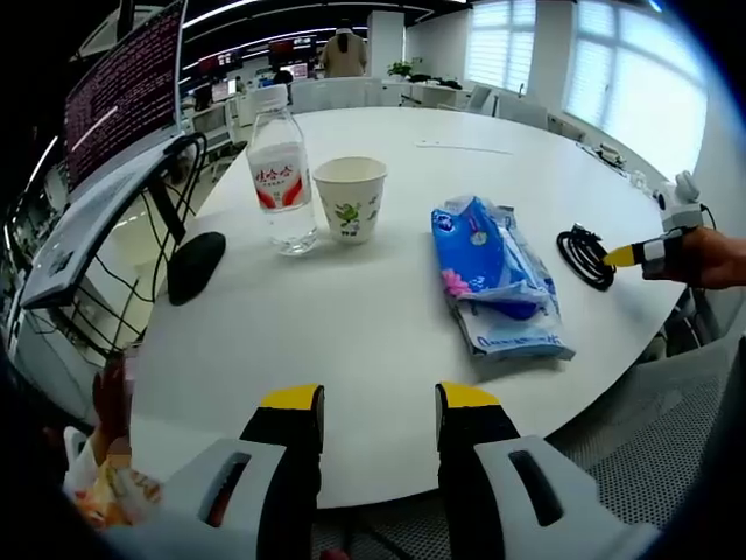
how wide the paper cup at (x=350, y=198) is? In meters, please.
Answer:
About 0.062 meters, judging by the image.
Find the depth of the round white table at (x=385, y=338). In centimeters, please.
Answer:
19.5 centimeters or so.
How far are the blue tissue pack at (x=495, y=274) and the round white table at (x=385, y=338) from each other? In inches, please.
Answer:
I'd say 4.4 inches.
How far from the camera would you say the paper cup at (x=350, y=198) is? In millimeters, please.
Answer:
I'd say 219 millimeters.
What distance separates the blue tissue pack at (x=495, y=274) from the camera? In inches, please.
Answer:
I'd say 7.9 inches.
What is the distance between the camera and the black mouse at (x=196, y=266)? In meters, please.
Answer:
The depth is 0.218 meters.
